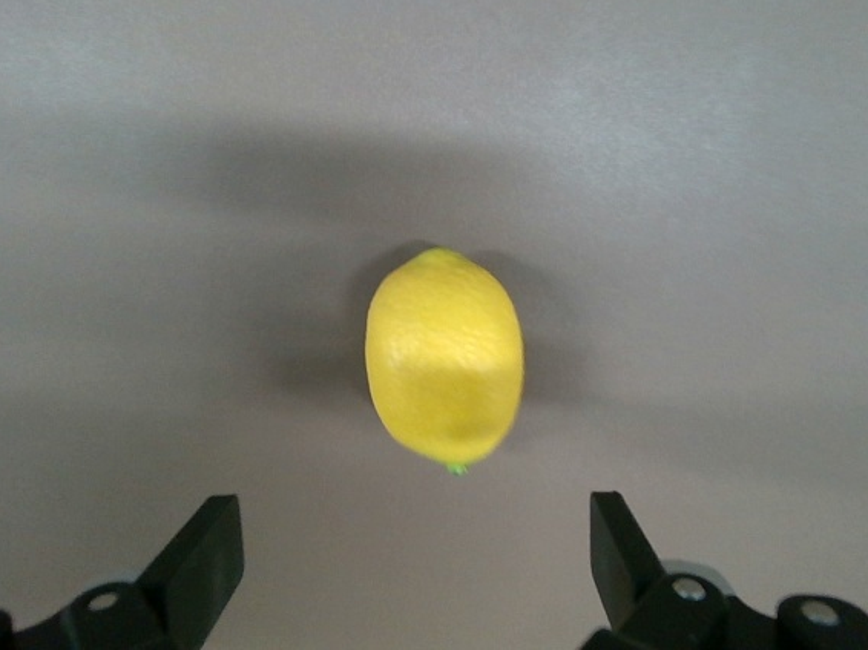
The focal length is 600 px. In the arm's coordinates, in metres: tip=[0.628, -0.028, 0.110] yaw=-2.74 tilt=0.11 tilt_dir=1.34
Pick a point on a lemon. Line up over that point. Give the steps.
Lemon: at (443, 350)
Where the gripper would land: (435, 415)
Gap right in the image ≈ 0.004 m
Gap up in the image ≈ 0.024 m
Image right, in the arm's axes = (cos(yaw), sin(yaw)) = (cos(-2.74), sin(-2.74)) = (-0.920, -0.391)
Image up, in the arm's axes = (-sin(yaw), cos(yaw)) = (0.391, -0.920)
Move = gap right * image right + gap up * image up = 0.004 * (-0.920, -0.391) + 0.024 * (0.391, -0.920) = (0.006, -0.024) m
Target = tip + move = (0.628, -0.028) + (0.006, -0.024) = (0.634, -0.052) m
Distance to move = sqrt(0.006^2 + (-0.024)^2) = 0.025 m
Already lined up (within 0.02 m)? 0.025 >= 0.02, so no
